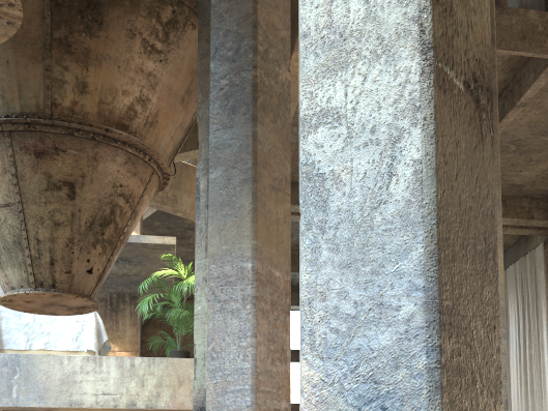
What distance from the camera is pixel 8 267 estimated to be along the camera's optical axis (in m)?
7.73

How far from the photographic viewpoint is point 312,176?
1.96 metres

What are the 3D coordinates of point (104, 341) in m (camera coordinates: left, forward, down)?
(2.42, 13.05, 1.92)

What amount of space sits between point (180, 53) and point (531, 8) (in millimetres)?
8539

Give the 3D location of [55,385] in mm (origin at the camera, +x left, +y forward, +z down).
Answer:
(2900, 12097, 2371)

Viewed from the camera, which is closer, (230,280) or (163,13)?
(230,280)

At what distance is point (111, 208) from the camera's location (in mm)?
7881

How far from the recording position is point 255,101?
4941mm

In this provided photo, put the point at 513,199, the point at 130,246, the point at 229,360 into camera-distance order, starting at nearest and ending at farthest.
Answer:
1. the point at 229,360
2. the point at 130,246
3. the point at 513,199

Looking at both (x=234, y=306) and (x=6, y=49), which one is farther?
(x=6, y=49)

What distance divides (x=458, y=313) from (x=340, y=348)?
243mm

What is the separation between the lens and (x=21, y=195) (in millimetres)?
7600

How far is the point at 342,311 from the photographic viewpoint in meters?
1.81

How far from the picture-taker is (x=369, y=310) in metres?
1.77

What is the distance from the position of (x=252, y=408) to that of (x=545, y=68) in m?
11.7

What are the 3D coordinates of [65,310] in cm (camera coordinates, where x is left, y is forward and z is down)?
(183, 817, 92)

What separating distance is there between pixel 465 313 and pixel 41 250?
6.28 meters

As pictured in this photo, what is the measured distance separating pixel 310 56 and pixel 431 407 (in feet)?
2.69

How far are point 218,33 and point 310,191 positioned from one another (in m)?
3.41

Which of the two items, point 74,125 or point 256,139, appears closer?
point 256,139

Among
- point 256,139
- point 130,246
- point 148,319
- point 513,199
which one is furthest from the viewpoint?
point 148,319

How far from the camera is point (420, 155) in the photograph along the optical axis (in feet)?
5.91

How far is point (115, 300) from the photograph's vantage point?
2505cm
